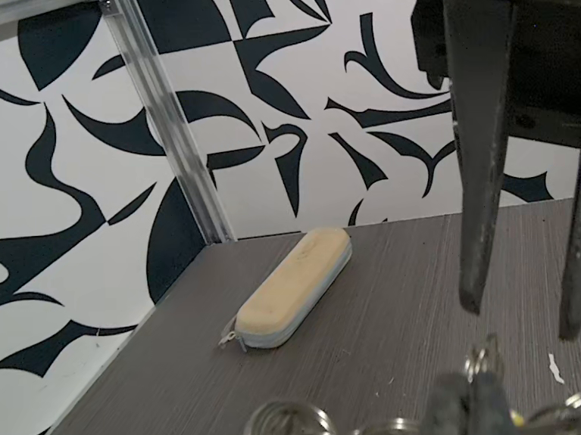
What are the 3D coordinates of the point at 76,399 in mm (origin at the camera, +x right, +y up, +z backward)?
(-236, -193, -782)

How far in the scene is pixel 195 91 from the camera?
2.937ft

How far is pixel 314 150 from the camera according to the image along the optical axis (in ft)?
2.844

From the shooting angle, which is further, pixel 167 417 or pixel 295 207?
pixel 295 207

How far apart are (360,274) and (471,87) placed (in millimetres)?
605

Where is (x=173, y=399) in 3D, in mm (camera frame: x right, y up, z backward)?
(-113, -181, -679)

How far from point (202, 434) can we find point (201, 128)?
18.43 inches

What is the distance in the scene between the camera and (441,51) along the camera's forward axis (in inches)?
6.44

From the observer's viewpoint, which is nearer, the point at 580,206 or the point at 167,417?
the point at 580,206

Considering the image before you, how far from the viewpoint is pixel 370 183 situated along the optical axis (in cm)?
85.8

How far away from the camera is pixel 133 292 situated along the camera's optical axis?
87.8 cm

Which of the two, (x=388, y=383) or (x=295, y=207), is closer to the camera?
(x=388, y=383)

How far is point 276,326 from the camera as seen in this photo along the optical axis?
0.650m

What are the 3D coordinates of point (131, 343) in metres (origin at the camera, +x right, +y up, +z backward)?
(-0.189, -0.144, -0.813)

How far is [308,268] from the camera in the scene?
70.4cm

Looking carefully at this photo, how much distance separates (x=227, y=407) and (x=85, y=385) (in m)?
0.255

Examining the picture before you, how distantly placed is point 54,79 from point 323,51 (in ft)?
1.131

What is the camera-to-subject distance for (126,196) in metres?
0.874

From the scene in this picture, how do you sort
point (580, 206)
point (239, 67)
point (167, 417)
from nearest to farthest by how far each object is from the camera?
point (580, 206)
point (167, 417)
point (239, 67)

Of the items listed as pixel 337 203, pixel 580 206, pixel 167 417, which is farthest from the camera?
pixel 337 203

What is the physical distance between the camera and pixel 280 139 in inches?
34.67

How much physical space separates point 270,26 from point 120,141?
0.274m

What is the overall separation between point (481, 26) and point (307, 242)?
62.1 centimetres
